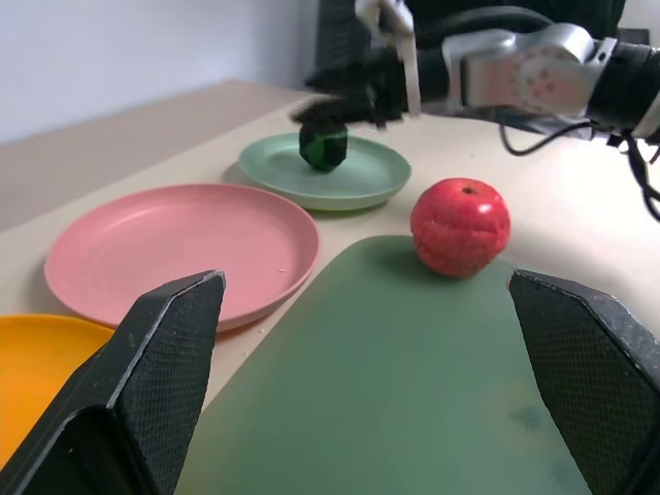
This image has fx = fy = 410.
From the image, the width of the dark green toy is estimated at fifty-three millimetres.
